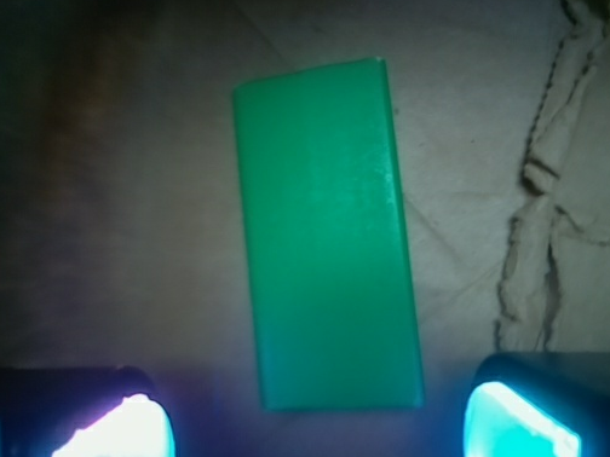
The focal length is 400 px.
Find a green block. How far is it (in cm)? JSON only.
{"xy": [335, 327], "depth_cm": 9.7}
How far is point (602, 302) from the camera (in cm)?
9.2
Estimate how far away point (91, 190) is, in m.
0.112
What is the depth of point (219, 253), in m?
0.106
